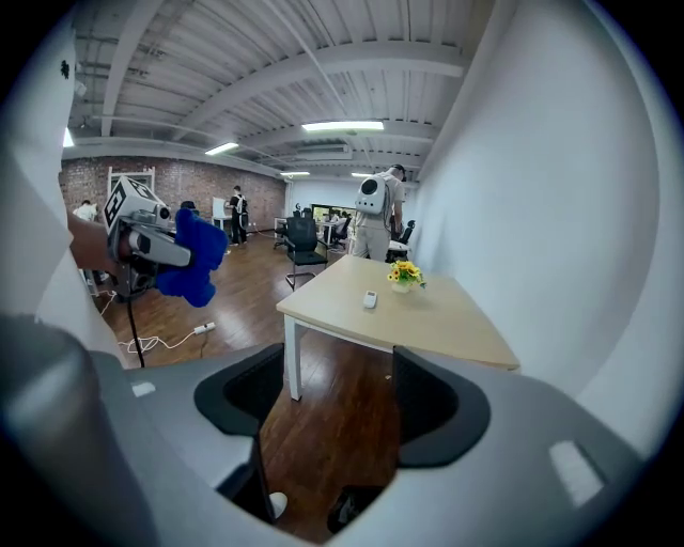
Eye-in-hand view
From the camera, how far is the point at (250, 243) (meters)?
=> Around 4.05 m.
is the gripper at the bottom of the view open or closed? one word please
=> open
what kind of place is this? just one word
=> office
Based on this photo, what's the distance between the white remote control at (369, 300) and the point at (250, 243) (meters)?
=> That's roughly 4.30 m.
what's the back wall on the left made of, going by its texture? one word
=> brick
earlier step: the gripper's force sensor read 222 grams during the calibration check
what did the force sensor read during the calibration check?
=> 222 grams
